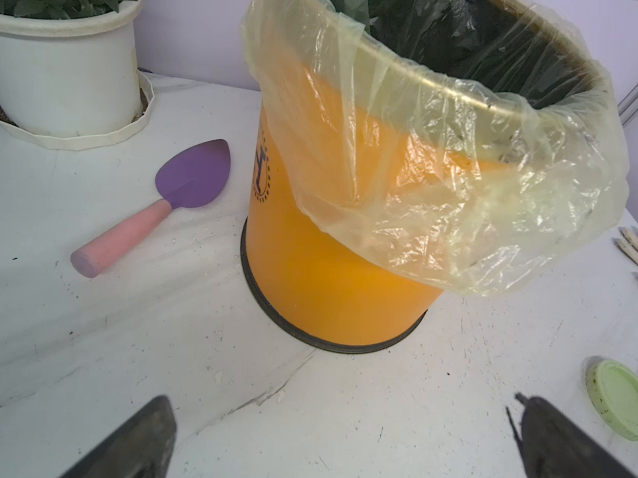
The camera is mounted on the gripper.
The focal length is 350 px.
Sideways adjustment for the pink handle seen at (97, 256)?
8.6 inches to the left or so.
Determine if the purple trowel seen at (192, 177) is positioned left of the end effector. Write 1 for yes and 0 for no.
1
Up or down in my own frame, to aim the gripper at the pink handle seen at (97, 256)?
In the gripper frame, the vertical direction toward the pink handle seen at (97, 256) is down.
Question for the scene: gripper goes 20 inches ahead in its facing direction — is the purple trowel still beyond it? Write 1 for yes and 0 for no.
0
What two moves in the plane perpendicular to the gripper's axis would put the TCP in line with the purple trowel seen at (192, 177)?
It's 7.4 inches to the left and 2.0 inches down in the gripper's frame.
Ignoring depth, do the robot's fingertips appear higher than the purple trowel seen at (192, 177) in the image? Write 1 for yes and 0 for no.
0.
